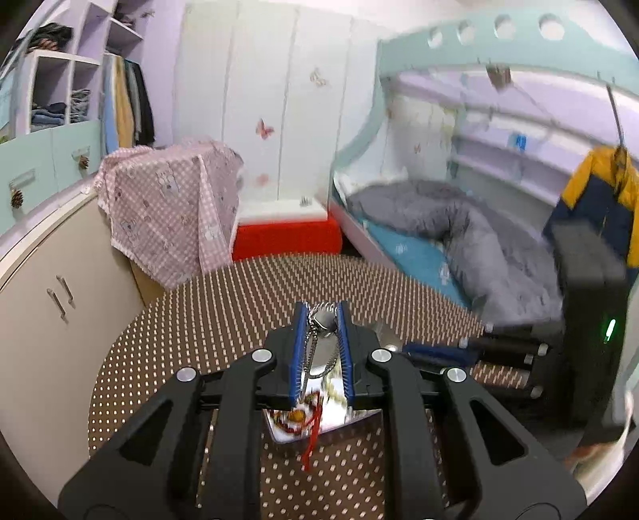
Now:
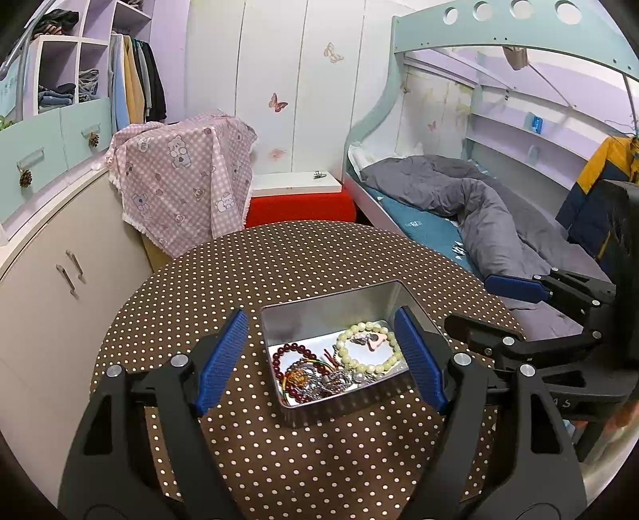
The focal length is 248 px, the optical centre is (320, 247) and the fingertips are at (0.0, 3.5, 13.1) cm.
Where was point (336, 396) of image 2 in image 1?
[324, 432]
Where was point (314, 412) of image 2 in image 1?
[304, 444]
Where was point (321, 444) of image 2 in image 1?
[311, 472]
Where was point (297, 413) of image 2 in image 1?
[288, 446]
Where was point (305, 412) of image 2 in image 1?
[296, 444]
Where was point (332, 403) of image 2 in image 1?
[322, 436]
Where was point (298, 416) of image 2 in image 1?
[289, 448]
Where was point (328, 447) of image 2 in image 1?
[318, 474]
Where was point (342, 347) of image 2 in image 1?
[329, 383]
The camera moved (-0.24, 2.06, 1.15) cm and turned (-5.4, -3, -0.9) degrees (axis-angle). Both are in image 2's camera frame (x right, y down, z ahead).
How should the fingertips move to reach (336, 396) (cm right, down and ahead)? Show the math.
Match in image 1: (324, 432)
Lens distortion: too large to triangulate
Estimated depth ≈ 13.9 cm
Right of the camera ≈ 1.0 cm
Down from the camera ≈ 9.6 cm
Offset = (right, down, depth) − fingertips = (1.0, 9.6, 13.9) − (0.0, 3.5, 13.1) = (1.0, 6.1, 0.8) cm
Would closing now pinch that exact spot? no
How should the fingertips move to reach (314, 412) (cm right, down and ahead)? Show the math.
Match in image 1: (304, 444)
Lens distortion: too large to triangulate
Estimated depth ≈ 14.8 cm
Right of the camera ≈ -0.4 cm
Down from the camera ≈ 11.7 cm
Offset = (right, down, depth) − fingertips = (-0.4, 11.7, 14.8) − (0.0, 3.5, 13.1) = (-0.4, 8.2, 1.7) cm
Would closing now pinch that exact spot? no
